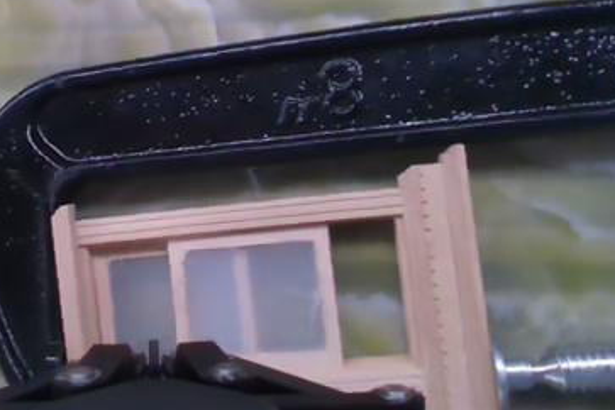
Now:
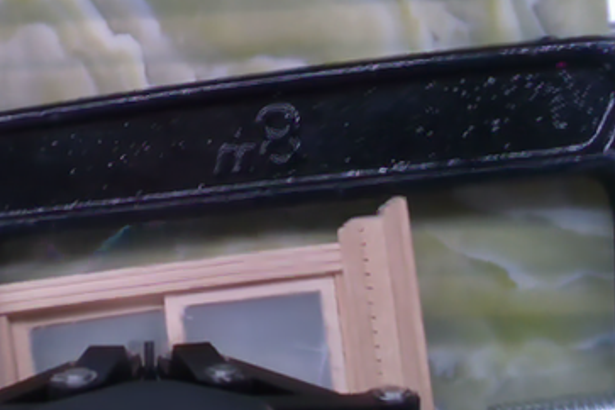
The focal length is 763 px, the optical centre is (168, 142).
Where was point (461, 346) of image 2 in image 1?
[521, 293]
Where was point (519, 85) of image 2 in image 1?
[582, 39]
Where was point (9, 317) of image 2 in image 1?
[90, 249]
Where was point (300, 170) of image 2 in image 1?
[362, 120]
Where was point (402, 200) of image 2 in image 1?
[461, 147]
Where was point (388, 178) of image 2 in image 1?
[448, 127]
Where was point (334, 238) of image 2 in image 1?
[394, 183]
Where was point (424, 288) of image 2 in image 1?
[484, 237]
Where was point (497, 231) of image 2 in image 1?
[559, 183]
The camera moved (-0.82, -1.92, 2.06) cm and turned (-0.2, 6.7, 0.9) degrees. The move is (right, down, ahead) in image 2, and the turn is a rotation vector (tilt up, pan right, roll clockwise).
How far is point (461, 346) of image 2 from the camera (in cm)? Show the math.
Same point in image 1: (521, 293)
Lens distortion: small
Without the rotation = (521, 293) rotated by (0.2, -6.7, -0.9) degrees = (420, 279)
Parallax in y = 279 − 346 = -67 px
Pixels from centre = 279 − 142 = 137 px
Depth = (focal length × move down − pixels from centre × move ahead) ÷ parallax = (763 × (-1.92) − 137 × 2.06) ÷ (-67) = (-1464.96 − 282.22) ÷ (-67) = -1747.18 ÷ (-67) = 26.1 cm
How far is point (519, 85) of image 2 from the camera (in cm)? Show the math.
Same point in image 1: (582, 39)
Lens distortion: small
Without the rotation = (582, 39) rotated by (0.2, -6.7, -0.9) degrees = (472, 36)
Parallax in y = 36 − 85 = -49 px
Pixels from centre = 36 − 142 = -106 px
Depth = (focal length × move down − pixels from centre × move ahead) ÷ parallax = (763 × (-1.92) − (-106) × 2.06) ÷ (-49) = (-1464.96 − (-218.36)) ÷ (-49) = -1246.6 ÷ (-49) = 25.4 cm
